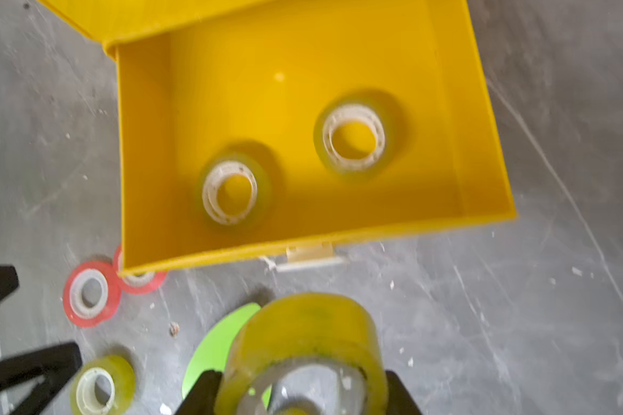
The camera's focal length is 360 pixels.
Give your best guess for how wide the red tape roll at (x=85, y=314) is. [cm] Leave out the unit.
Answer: 5.3
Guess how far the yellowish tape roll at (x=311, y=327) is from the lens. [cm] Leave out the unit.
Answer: 8.0
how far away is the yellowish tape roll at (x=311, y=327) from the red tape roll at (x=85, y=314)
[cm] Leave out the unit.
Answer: 31.0
